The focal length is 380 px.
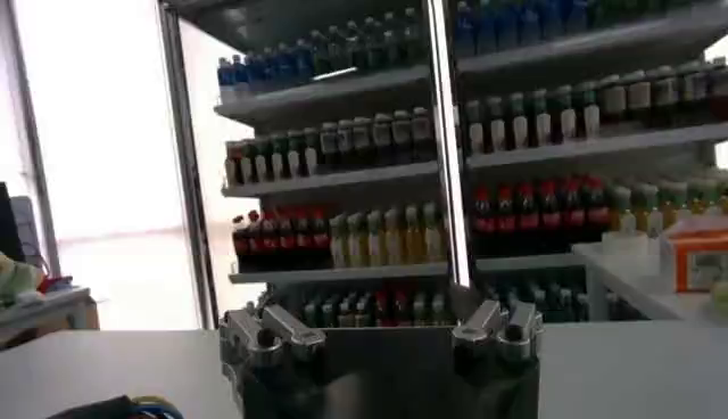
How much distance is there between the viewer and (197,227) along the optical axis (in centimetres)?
233.8

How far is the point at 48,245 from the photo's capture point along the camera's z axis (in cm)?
268.1

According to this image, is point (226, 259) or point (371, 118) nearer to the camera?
point (371, 118)

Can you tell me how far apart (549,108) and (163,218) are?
230.3 centimetres

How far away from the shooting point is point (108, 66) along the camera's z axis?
7.930 feet

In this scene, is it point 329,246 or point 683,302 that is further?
point 329,246

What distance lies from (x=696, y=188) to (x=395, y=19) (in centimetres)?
114.5

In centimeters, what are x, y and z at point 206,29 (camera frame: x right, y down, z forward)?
(-68.2, -79.0, 157.6)

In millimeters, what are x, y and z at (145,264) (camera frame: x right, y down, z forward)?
(-1499, 321, 2513)

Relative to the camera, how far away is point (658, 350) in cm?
46.8

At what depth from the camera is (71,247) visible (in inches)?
104.55

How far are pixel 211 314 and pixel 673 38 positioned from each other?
2565 mm

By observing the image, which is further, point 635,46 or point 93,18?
point 93,18

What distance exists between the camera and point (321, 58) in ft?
4.802

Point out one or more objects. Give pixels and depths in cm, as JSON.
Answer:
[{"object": "counter", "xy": [637, 370], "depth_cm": 43.1}, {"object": "shelves", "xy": [512, 158], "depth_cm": 127.0}]

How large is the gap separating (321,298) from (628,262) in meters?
1.106

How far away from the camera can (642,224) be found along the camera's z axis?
1.185 metres

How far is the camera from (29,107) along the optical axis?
8.433 ft
